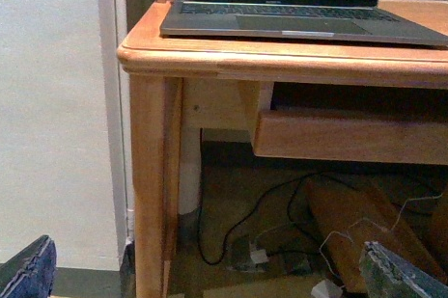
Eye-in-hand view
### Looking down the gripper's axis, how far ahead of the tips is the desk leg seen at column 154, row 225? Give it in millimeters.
315 mm

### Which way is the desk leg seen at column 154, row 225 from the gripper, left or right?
left

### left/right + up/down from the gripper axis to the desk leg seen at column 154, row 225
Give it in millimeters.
32 mm left; 234 mm down

